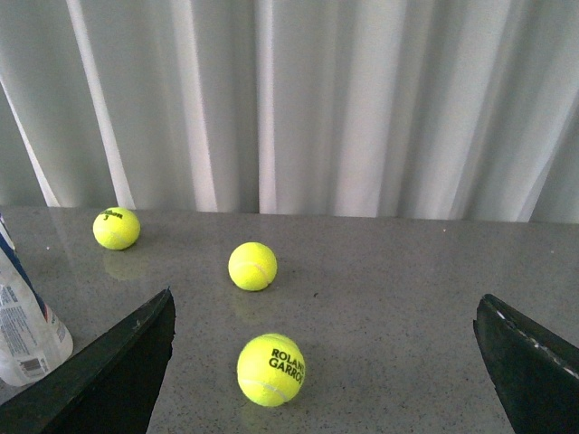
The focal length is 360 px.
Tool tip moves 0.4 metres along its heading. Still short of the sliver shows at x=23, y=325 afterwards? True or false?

false

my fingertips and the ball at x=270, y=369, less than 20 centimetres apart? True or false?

false

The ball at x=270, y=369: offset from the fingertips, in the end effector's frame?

It's 0.026 metres left, 0.213 metres down and 0.141 metres forward in the gripper's frame.

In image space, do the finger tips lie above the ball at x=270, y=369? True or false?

True.

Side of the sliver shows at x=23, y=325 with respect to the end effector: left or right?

That's left.

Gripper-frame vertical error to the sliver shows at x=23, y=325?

The gripper should go 0.182 metres down.

